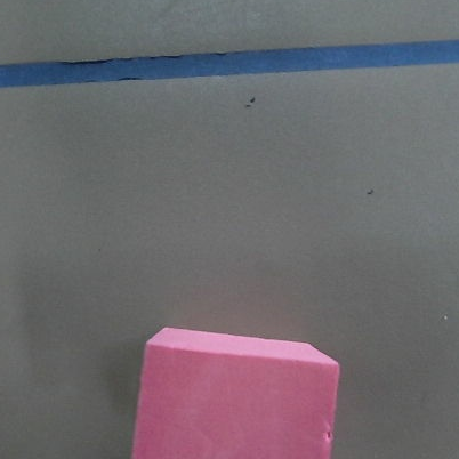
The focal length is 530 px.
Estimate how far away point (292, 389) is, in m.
0.167
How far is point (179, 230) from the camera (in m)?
0.227
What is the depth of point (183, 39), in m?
0.229
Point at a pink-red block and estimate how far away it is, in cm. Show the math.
Position in the image: (231, 436)
Opposite edges: (134, 430), (330, 452)
Size in the image = sqrt((330 - 134)^2 + (452 - 430)^2) = 197 px
True size: about 6.2 cm
Distance from the camera = focal length * true size / size in the image = 530 * 6.2 / 197 = 16.7 cm
